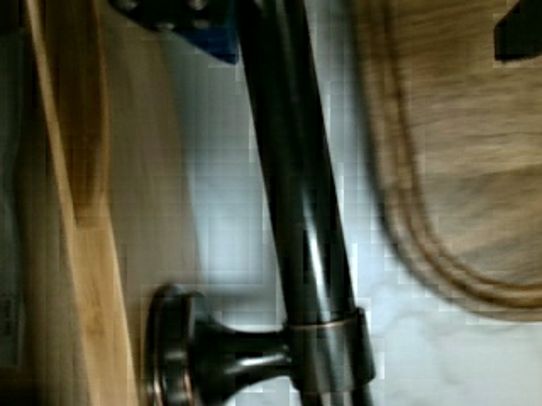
Please tell me the depth of the surface at (x=244, y=132) as seen from the camera. -> 24.3 cm
Please tell me the depth of the surface at (x=473, y=43) as seen from the camera. -> 22.0 cm
Please tell me the depth of the surface at (x=481, y=247) as seen from the camera. -> 22.0 cm
Please tell me the depth of the surface at (x=492, y=19) as seen from the camera. -> 21.9 cm
Please tell me the depth of the surface at (x=371, y=334) as seen from the camera. -> 23.9 cm
Please tell me the depth of the surface at (x=403, y=161) as seen from the camera. -> 22.3 cm
how far away is the surface at (x=400, y=22) from the camera in this shot -> 22.3 cm
